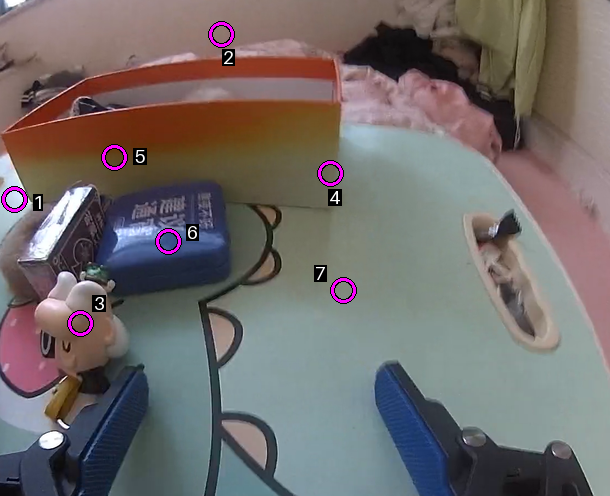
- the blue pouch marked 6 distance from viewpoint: 144 mm
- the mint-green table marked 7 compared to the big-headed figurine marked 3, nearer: The big-headed figurine
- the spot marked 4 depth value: 182 mm
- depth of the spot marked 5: 175 mm
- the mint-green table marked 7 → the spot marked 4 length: 66 mm
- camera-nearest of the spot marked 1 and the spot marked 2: The spot marked 1
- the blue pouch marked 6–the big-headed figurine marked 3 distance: 59 mm
